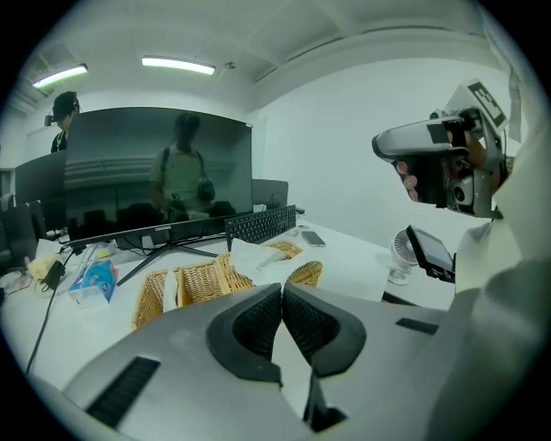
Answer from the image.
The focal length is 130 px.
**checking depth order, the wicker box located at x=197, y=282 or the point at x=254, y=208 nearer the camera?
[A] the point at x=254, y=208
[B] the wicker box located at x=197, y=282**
B

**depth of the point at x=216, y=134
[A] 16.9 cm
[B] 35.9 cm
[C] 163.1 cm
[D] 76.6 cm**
B

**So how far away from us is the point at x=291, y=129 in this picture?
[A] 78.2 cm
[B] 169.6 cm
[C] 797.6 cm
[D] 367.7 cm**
B

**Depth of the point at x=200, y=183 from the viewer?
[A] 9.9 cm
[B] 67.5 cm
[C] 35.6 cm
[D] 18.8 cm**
C

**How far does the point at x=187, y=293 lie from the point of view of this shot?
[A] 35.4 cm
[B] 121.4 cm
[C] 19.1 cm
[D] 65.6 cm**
C

